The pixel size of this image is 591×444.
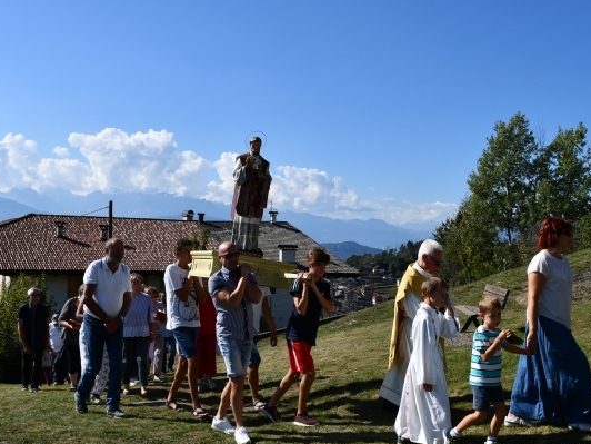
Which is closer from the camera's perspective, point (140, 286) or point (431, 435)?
point (431, 435)

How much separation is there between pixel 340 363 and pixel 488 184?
45657 mm

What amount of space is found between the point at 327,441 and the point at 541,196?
2000 inches

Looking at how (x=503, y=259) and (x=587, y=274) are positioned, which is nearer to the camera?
(x=587, y=274)

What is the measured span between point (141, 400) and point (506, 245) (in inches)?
1691

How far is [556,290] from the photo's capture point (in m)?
6.22

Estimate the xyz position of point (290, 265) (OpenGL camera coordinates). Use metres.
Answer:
(-0.06, -0.57, -8.99)

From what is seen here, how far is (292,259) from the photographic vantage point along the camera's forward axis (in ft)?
97.7

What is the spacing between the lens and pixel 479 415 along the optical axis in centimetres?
569

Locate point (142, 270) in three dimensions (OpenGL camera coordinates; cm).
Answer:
(-942, -305, -4343)

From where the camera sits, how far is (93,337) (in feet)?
26.4

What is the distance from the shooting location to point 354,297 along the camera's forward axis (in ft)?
155

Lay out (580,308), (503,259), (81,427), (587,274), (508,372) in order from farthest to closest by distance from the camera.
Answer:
(503,259), (587,274), (580,308), (508,372), (81,427)

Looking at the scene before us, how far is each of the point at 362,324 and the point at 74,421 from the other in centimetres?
1478

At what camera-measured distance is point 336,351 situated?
553 inches

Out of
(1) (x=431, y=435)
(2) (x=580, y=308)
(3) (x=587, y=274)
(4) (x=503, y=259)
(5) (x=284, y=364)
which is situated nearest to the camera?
(1) (x=431, y=435)

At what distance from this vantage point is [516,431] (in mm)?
6327

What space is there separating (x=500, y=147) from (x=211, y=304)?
48.7 metres

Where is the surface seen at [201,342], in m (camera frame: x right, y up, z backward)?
(-1.32, -1.69, -9.78)

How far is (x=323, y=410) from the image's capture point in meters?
8.23

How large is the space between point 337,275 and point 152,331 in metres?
35.4

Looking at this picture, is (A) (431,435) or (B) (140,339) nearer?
(A) (431,435)

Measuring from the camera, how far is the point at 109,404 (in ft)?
26.4
